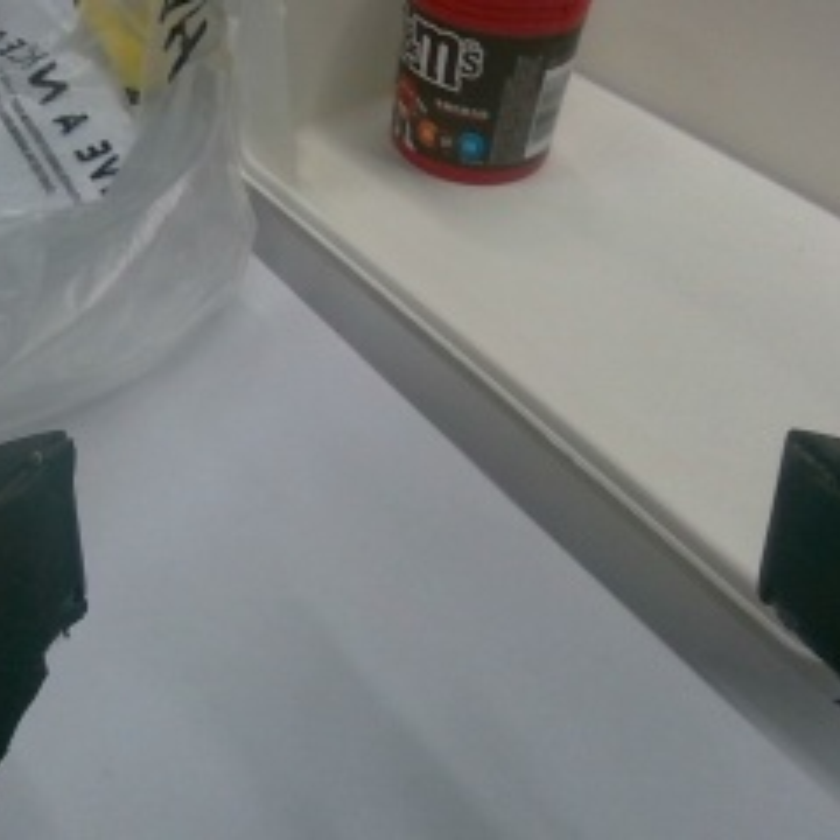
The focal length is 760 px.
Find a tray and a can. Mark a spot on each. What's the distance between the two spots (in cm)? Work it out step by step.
Tray: at (701, 299), depth ≈ 26.1 cm
Can: at (484, 82), depth ≈ 26.0 cm
Difference across the image ≈ 10.5 cm
Depth difference = 26.1 - 26.0 = 0.1 cm
Straight-line distance = √(difference across the image² + depth difference²) = √(10.5² + 0.1²) = 10.5 cm
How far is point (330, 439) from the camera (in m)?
0.213
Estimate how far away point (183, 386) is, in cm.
22.1
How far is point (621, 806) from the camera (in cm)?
16.0
